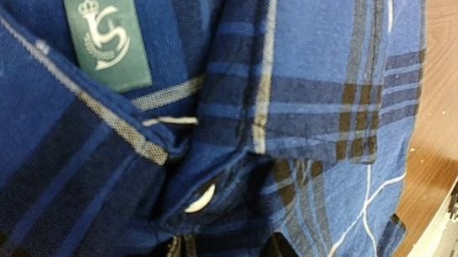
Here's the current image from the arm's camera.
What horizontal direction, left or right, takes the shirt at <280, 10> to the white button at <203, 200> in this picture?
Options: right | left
left
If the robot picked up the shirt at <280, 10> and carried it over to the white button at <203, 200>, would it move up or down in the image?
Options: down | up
down
